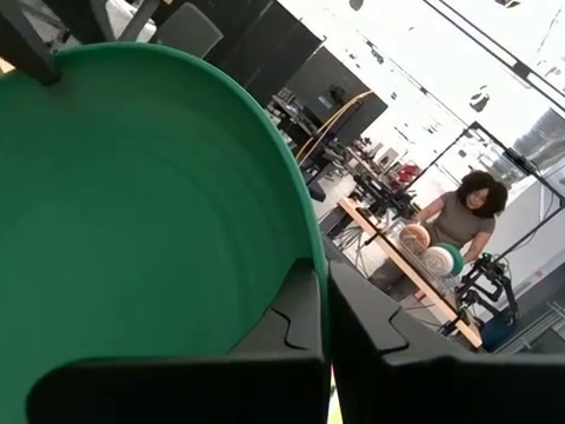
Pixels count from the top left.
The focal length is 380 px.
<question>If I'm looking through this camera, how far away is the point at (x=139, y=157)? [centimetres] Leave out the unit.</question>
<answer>17.2</answer>
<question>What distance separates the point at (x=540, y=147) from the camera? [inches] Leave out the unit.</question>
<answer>154.4</answer>
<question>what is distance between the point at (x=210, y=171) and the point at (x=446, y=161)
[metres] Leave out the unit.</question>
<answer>3.857</answer>
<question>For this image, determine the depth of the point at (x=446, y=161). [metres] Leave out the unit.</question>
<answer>3.631</answer>
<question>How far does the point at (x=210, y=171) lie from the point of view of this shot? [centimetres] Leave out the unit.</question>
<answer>15.9</answer>
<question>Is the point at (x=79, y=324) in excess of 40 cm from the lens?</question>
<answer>No.</answer>
